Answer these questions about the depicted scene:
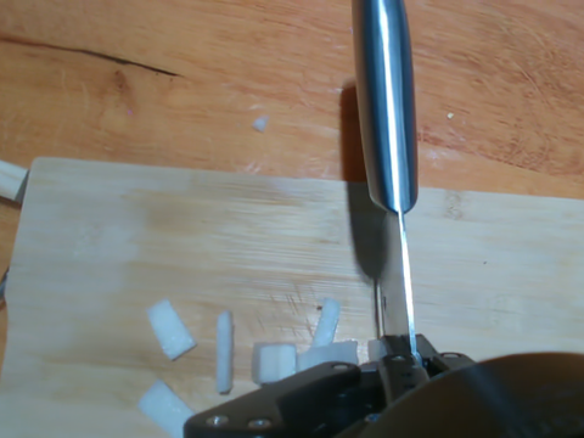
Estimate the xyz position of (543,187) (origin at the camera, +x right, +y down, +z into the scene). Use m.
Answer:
(0.144, -0.018, 0.310)

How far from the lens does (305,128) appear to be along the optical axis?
33.0 cm

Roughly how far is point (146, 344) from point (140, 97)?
0.150 m

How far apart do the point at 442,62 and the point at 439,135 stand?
47mm

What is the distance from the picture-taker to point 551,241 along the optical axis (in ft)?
0.936

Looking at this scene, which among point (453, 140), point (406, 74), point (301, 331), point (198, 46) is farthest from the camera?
point (198, 46)

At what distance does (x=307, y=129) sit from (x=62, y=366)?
187 millimetres

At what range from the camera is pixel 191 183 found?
308mm

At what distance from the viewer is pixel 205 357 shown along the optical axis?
0.286m

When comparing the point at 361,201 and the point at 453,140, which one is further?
the point at 453,140

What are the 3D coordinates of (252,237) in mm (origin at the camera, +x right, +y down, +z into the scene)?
(-21, 10, 299)

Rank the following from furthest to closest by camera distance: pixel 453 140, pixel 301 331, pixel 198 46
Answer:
pixel 198 46
pixel 453 140
pixel 301 331

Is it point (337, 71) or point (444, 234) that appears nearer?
point (444, 234)

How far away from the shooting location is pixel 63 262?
0.304 meters

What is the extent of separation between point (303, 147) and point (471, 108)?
0.103 meters

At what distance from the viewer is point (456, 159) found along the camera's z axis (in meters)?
0.318

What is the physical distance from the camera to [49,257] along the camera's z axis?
305 millimetres

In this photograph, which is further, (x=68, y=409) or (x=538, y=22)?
(x=538, y=22)

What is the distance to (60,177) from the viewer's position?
0.314 meters

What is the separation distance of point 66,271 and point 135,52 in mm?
143

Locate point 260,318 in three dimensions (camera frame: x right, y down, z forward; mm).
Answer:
(-16, 52, 288)

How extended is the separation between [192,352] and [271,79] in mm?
168

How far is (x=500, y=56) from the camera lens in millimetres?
331
